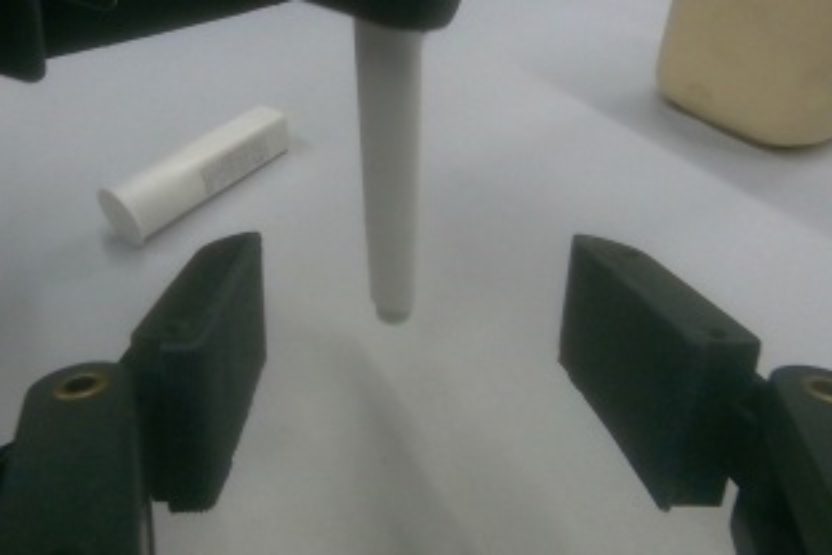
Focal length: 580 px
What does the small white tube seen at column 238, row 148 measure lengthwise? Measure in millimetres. Somewhere around 90 millimetres.
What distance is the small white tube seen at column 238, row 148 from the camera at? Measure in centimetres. Looks like 26 centimetres.
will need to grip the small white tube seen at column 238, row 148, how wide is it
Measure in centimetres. It's about 2 centimetres across.
